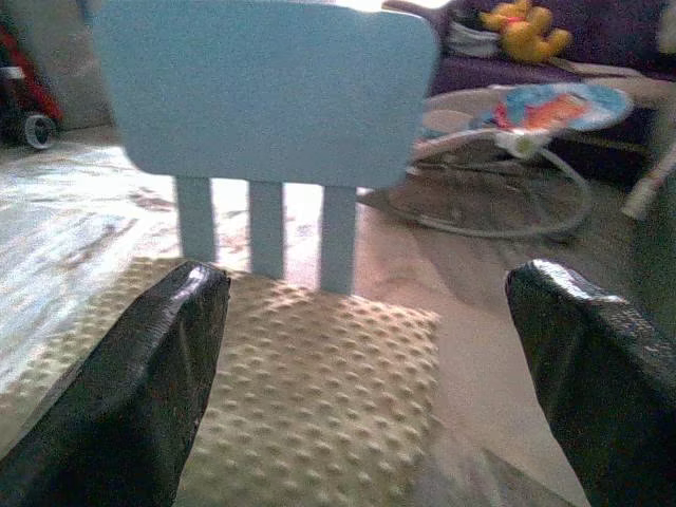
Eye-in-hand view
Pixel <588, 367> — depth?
2.9 in.

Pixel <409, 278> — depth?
40.3 in.

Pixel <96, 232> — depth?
44.3 in.

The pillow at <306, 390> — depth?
15.8 in.

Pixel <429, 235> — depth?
45.8 in.

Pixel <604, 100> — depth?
42.9 in.

